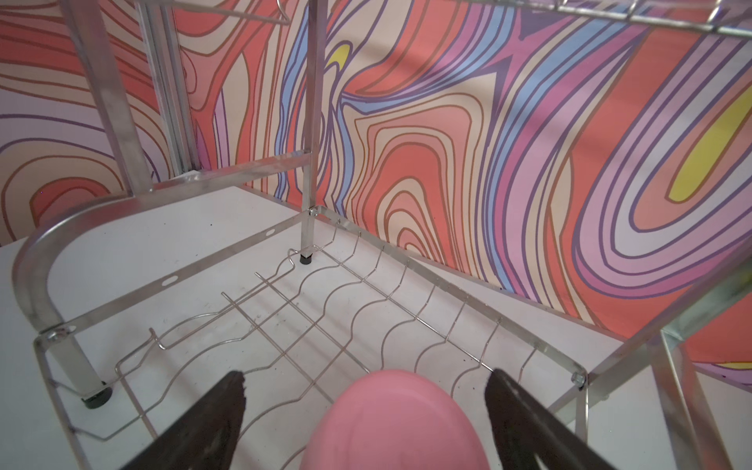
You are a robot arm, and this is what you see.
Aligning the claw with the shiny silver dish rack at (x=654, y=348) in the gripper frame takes 7.1 inches to the right and 1.7 inches down.
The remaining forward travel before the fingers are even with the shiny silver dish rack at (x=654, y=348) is 2.0 inches.
